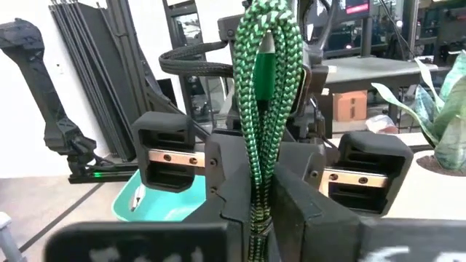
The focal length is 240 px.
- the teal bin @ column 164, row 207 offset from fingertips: Left 14.1 cm, down 21.8 cm, forward 24.6 cm.
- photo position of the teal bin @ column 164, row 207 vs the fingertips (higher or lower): Lower.
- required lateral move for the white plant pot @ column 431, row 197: Right.
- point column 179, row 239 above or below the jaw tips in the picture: Below.
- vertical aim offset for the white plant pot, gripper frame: Down 17.4 cm.
